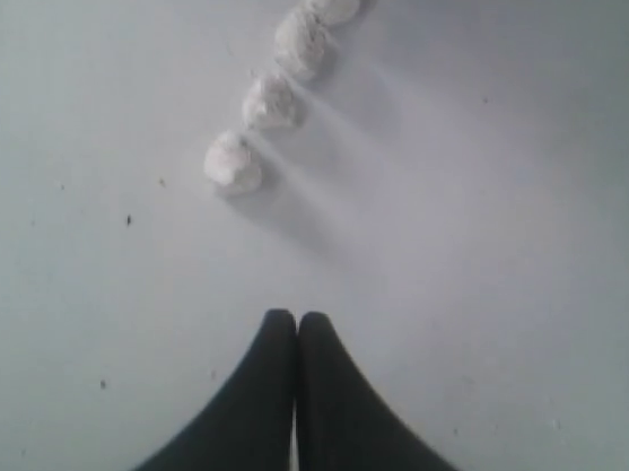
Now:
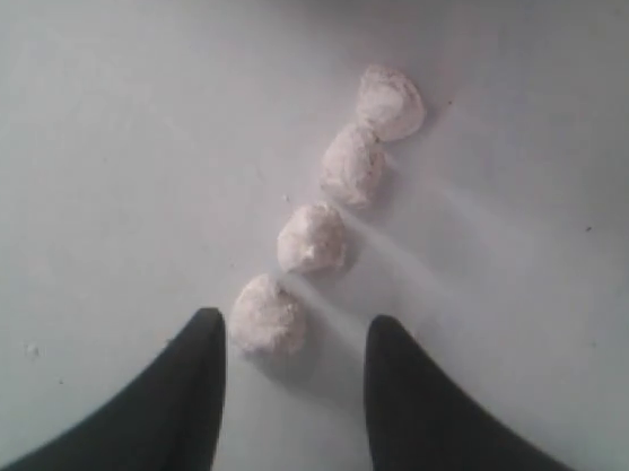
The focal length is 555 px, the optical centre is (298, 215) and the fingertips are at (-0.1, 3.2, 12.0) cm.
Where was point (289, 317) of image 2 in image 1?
[248, 162]
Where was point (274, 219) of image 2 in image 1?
[239, 87]
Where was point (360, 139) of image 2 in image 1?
[303, 19]
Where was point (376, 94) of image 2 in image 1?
out of view
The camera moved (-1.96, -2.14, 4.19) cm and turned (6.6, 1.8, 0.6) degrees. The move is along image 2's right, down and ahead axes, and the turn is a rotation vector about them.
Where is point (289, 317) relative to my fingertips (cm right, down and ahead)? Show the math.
Match in image 1: (248, 162)
Lens distortion: small
Corrected for the turn = (248, 162) rotated by (-6.6, -1.8, -0.6) degrees = (230, 227)
Shift in y = 227 - 317 = -90 px
Pixels from centre = 227 - 215 = 12 px
Depth = (focal length * move down - pixels from centre * move ahead) / shift = (555 * (-2.14) - 12 * 4.19) / (-90) = (-1187.7 - 50.28) / (-90) = -1237.98 / (-90) = 13.8 cm
Right of the camera = (x - centre x) * depth / focal length = (289 - 298) * 13.8 / 555 = -0.2 cm
Down from the camera = (y - centre y) * depth / focal length = (317 - 215) * 13.8 / 555 = 2.5 cm
Offset = (right, down, depth) - fingertips = (-0.2, 2.5, 13.8) - (-0.1, 3.2, 12.0) = (-0.1, -0.7, 1.8) cm
Is that point where the fingertips would close? no
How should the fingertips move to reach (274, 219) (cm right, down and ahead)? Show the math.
Match in image 1: (239, 87)
Lens distortion: small
Corrected for the turn = (239, 87) rotated by (-6.6, -1.8, -0.6) degrees = (222, 153)
Shift in y = 153 - 219 = -66 px
Pixels from centre = 153 - 215 = -62 px
Depth = (focal length * move down - pixels from centre * move ahead) / shift = (555 * (-2.14) - (-62) * 4.19) / (-66) = (-1187.7 - (-259.78)) / (-66) = -927.92 / (-66) = 14.1 cm
Right of the camera = (x - centre x) * depth / focal length = (274 - 298) * 14.1 / 555 = -0.6 cm
Down from the camera = (y - centre y) * depth / focal length = (219 - 215) * 14.1 / 555 = 0.1 cm
Offset = (right, down, depth) - fingertips = (-0.6, 0.1, 14.1) - (-0.1, 3.2, 12.0) = (-0.5, -3.1, 2.1) cm
Is that point where the fingertips would close? no
